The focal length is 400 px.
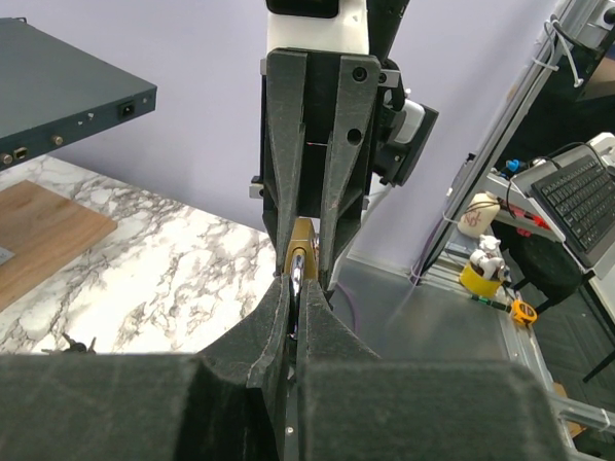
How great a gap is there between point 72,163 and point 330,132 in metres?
0.957

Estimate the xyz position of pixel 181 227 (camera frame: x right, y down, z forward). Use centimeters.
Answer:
(-27.3, -0.5, 88.0)

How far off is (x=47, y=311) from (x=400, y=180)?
0.591m

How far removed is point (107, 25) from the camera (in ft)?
2.591

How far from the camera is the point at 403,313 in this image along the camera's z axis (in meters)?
0.858

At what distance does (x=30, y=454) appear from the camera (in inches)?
1.14

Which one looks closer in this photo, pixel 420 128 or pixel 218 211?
pixel 420 128

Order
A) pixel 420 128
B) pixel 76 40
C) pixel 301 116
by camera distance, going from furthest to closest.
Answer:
pixel 76 40 → pixel 420 128 → pixel 301 116

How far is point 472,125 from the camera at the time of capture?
766mm

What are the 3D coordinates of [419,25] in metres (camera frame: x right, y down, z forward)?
(0.193, -0.354, 0.692)

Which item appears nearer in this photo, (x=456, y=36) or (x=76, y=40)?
(x=456, y=36)

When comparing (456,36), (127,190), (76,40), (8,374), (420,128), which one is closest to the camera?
(8,374)

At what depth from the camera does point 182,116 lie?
86.8 cm

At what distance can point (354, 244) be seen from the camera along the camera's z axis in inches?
37.95

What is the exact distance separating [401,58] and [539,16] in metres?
0.226

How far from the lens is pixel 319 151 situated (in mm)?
245

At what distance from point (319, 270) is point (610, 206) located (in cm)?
74.2

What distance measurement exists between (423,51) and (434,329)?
547 millimetres

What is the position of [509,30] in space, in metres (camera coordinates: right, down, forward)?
(0.340, -0.337, 0.671)

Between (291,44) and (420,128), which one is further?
(420,128)

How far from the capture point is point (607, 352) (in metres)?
2.254

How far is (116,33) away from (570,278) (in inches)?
65.46

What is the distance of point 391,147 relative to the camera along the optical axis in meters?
0.598
